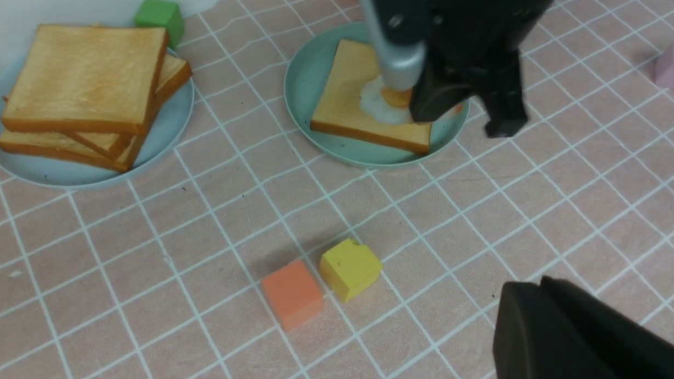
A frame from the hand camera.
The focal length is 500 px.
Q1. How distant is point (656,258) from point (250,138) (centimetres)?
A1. Between point (250,138) and point (656,258), the distance is 40.1 centimetres.

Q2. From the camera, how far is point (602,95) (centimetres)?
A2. The range from the camera to point (602,95) is 56.6 centimetres.

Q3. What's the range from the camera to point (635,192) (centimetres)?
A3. The z-distance from the camera to point (635,192) is 49.4 centimetres.

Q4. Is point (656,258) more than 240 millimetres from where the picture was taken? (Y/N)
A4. Y.

